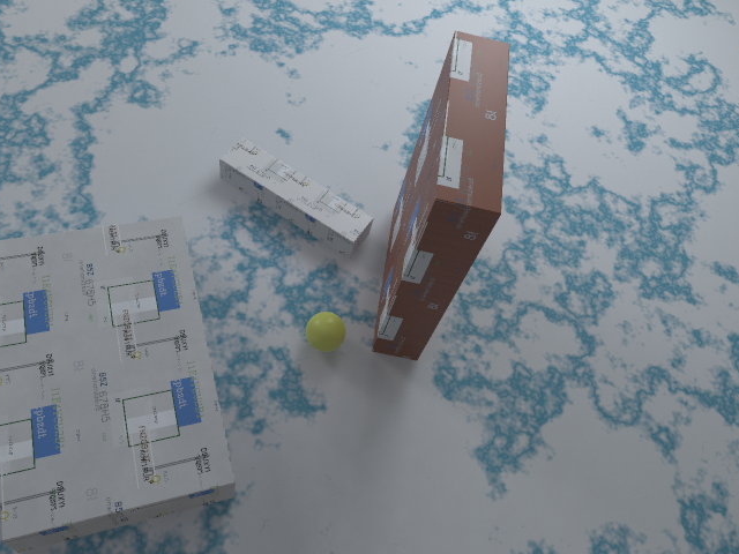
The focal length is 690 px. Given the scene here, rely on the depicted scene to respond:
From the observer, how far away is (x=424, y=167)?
0.632 meters

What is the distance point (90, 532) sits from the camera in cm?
60.9

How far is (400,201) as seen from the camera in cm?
79.7

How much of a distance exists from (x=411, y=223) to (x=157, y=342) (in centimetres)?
26.9

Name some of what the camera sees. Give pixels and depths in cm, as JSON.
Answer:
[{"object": "ball", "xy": [326, 331], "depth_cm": 71.3}, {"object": "box", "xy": [296, 197], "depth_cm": 80.0}]

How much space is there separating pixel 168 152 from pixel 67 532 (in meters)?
0.453

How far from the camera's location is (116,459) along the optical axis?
23.56 inches

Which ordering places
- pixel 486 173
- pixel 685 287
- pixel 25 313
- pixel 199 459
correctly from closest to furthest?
pixel 486 173 → pixel 199 459 → pixel 25 313 → pixel 685 287

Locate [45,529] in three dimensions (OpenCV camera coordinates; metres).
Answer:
(-0.265, 0.207, 0.561)

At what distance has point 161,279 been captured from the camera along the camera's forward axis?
69.4 cm

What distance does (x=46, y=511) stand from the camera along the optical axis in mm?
568

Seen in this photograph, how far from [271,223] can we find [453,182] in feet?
1.118

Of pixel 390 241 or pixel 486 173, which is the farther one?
pixel 390 241

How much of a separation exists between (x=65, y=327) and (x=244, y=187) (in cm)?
27.1

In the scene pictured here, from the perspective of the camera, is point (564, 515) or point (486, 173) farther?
point (564, 515)

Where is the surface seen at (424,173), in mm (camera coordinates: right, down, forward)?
(50, -94, 623)

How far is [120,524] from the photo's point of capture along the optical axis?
2.018ft

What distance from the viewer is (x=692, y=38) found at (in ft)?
3.791
